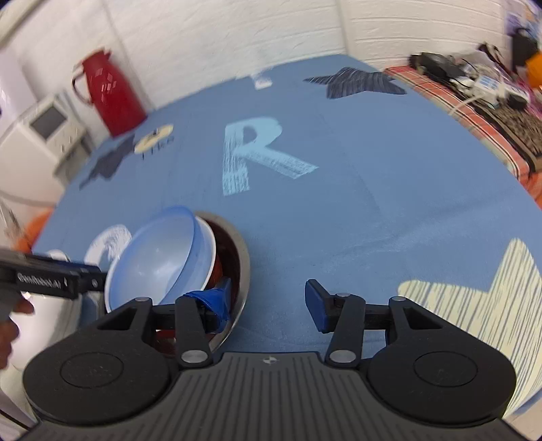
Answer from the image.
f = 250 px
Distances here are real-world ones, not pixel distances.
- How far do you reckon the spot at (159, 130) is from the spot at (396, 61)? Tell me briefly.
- About 79.7 cm.
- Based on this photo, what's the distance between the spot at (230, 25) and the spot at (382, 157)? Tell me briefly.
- Roughly 63.9 cm.
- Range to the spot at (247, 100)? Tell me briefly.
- About 51.4 cm.
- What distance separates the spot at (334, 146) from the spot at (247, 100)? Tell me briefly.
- Around 29.8 cm.
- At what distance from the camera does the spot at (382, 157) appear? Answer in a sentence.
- I'd say 27.4 cm.
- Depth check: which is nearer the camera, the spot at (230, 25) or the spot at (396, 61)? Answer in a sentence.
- The spot at (230, 25) is closer to the camera.
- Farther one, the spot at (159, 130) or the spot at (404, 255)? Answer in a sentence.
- The spot at (159, 130) is further away.
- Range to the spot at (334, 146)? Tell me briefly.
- Close to 31.1 cm.
